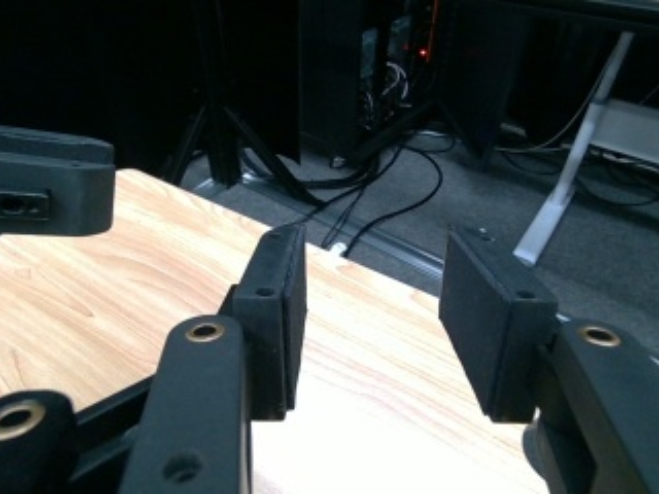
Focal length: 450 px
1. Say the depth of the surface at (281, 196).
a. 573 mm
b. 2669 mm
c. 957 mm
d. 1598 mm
d.
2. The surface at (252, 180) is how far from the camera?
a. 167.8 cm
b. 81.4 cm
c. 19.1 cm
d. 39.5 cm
a.
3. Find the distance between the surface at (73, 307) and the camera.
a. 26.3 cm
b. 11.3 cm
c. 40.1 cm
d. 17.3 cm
c.
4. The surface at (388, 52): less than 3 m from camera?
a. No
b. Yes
b.
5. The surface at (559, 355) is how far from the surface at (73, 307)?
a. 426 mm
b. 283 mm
a.
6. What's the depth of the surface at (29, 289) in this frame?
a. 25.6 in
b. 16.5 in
b.
